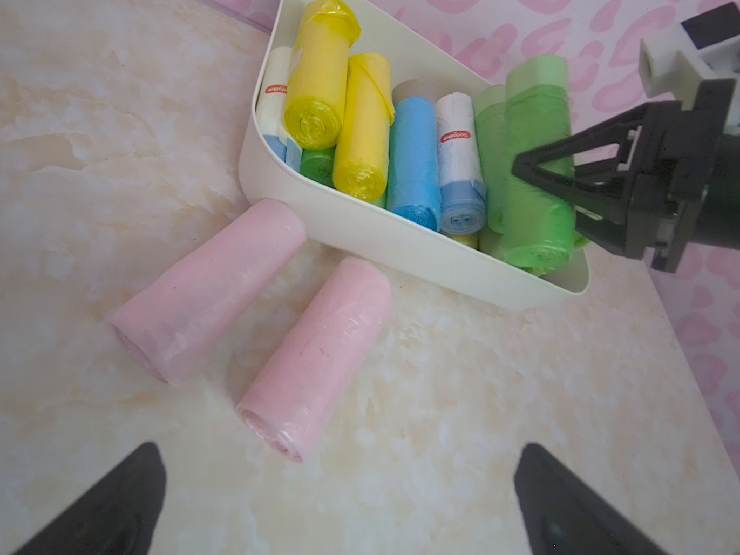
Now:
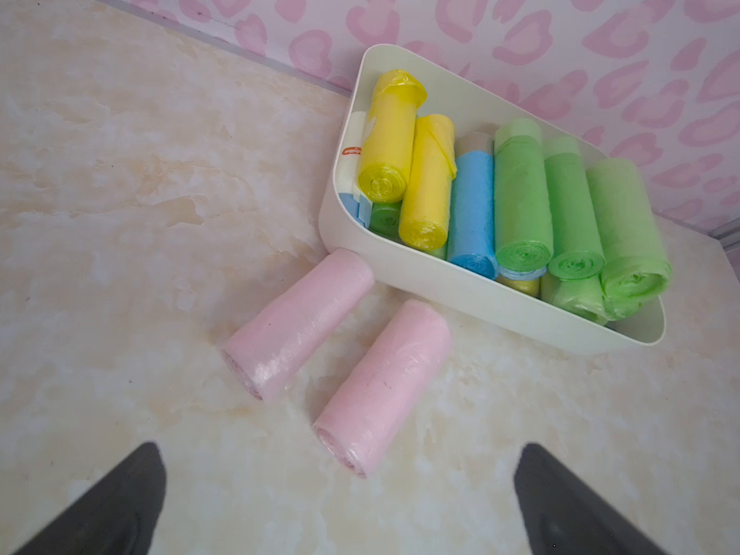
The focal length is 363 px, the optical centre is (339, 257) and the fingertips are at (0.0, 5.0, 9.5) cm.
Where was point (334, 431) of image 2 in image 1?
[263, 412]
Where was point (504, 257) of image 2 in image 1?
[445, 210]
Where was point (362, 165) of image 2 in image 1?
[289, 102]
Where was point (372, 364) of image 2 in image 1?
[306, 330]
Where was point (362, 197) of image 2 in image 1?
[290, 140]
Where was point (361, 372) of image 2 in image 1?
[293, 340]
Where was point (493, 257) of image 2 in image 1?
[435, 209]
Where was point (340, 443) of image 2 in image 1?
[271, 425]
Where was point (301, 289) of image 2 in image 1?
[217, 246]
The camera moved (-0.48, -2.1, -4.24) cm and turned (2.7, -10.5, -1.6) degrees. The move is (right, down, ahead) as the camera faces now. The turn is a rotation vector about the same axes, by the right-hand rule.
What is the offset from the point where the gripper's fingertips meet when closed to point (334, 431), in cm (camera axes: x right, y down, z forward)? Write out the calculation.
Match in image 1: (263, 412)
Lens distortion: small
With the camera's turn undone = (263, 412) rotated by (-2.7, 10.5, 1.6) degrees = (325, 428)
Disparity in x = 325 - 334 = -9 px, too small to triangulate
Depth ≈ 24.7 cm
Right of the camera ≈ -0.3 cm
Down from the camera ≈ 11.1 cm
Offset = (right, down, depth) - fingertips = (-0.3, 11.1, 24.7) - (0.0, 5.0, 9.5) = (-0.3, 6.1, 15.2) cm
Between the fingers? no
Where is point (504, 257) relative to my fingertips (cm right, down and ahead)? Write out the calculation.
Match in image 1: (445, 210)
Lens distortion: small, but non-square pixels can throw off triangulation
Depth ≈ 30.6 cm
Right of the camera = (x - centre x) · depth / focal length = (504 - 339) · 30.6 / 363 = 13.9 cm
Down from the camera = (y - centre y) · depth / focal length = (257 - 257) · 30.6 / 363 = 0.0 cm
Offset = (right, down, depth) - fingertips = (13.9, 0.0, 30.6) - (0.0, 5.0, 9.5) = (13.9, -5.0, 21.1) cm
Between the fingers? no
